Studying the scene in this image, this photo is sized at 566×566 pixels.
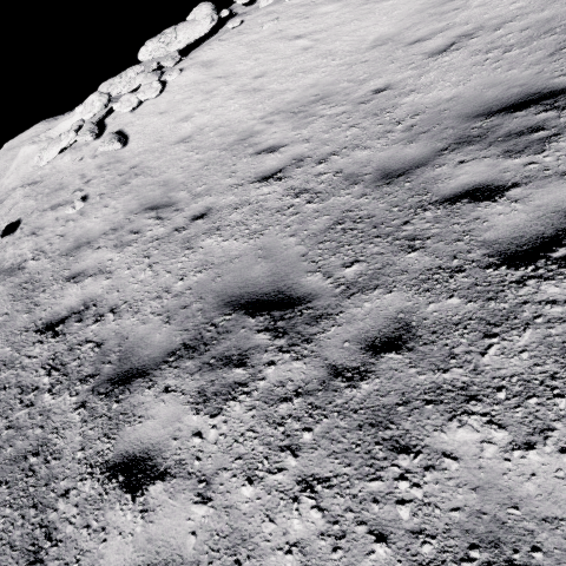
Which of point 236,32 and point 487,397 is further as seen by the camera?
point 236,32

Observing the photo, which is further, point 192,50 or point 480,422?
point 192,50

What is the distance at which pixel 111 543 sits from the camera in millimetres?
2659

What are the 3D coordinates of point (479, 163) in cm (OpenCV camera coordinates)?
(215, -133, 441)

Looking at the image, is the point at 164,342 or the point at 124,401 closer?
the point at 124,401

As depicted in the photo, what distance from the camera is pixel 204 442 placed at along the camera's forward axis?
2.98 metres

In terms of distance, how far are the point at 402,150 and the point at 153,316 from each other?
13.3ft

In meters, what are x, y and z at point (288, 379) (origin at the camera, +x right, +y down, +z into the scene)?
(0.03, 0.79, 3.12)

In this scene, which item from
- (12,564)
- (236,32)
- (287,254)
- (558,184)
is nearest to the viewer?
(12,564)

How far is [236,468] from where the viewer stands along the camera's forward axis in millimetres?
2719

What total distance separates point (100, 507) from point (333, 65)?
969cm

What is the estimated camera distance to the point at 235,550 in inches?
91.9

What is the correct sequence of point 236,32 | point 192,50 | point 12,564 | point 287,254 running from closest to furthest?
1. point 12,564
2. point 287,254
3. point 236,32
4. point 192,50

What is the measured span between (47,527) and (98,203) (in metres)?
6.90

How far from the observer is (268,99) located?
9.01m

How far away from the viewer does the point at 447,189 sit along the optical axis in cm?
427

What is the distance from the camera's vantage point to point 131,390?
3.76m

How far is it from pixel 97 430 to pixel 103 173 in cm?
798

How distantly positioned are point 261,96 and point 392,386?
8.52 metres

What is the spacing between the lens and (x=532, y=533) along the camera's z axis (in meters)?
1.93

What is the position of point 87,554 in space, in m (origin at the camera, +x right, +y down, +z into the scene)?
(-1.44, 1.99, 2.66)

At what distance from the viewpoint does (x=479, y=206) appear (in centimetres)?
384

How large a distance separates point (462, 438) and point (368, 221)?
2.63 metres
